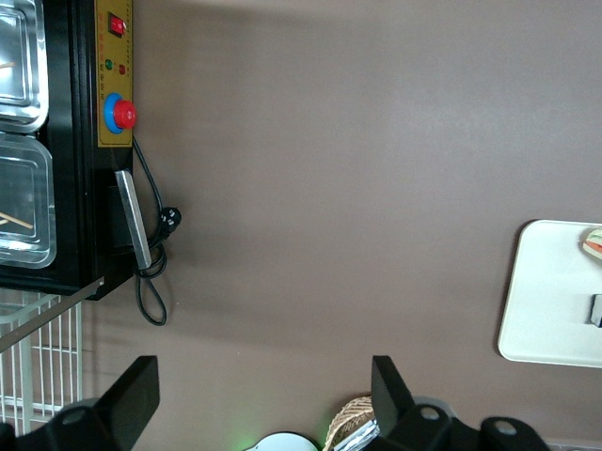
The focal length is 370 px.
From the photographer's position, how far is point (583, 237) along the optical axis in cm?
57.1

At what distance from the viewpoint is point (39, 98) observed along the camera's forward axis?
0.441 metres

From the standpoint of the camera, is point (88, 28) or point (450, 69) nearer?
point (88, 28)

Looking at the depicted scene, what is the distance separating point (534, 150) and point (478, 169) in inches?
3.44

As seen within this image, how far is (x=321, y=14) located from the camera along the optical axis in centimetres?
52.9

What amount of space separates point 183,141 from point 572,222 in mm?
625

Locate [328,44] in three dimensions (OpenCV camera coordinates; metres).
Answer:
(0.037, -0.275, 0.537)

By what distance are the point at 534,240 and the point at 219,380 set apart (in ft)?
1.942

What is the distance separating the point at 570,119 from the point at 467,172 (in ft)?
0.542

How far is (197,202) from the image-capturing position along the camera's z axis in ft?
1.965

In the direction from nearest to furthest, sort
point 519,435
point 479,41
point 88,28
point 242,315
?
point 519,435 < point 88,28 < point 479,41 < point 242,315

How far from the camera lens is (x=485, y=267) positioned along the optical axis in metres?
0.597

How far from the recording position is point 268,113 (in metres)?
0.561

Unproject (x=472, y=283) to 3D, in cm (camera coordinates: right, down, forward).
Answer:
(28.1, 8.8, 60.4)

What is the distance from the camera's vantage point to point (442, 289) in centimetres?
60.8

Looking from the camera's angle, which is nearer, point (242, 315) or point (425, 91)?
point (425, 91)

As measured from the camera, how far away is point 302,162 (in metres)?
0.575

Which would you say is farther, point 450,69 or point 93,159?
point 450,69

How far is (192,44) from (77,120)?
0.208m

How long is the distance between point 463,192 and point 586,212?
197 millimetres

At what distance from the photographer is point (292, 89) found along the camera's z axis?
0.553 m

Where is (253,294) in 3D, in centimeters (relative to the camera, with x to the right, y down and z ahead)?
(-8.7, 11.1, 63.0)

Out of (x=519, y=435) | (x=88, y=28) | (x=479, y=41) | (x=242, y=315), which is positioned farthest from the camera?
(x=242, y=315)
